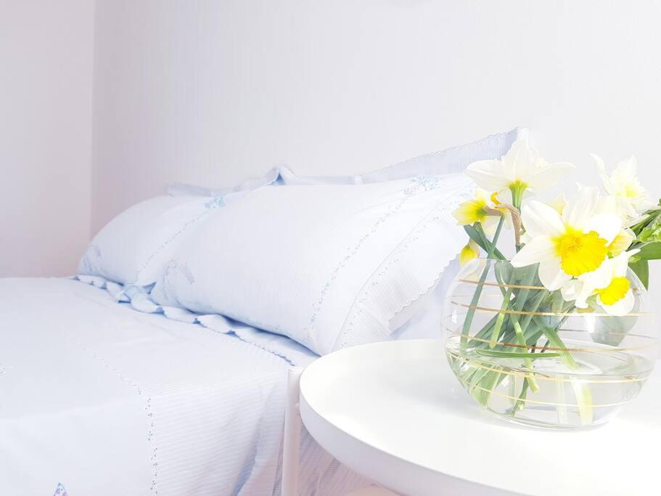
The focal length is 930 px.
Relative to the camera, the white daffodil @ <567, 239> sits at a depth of 0.825 metres.
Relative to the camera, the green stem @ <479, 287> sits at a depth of 0.893 metres.
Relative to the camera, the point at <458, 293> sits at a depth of 0.917 metres.
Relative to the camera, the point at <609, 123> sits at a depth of 1.196 metres.
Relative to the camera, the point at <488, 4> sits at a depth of 1.338 metres.
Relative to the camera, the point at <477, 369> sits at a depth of 0.884 metres.
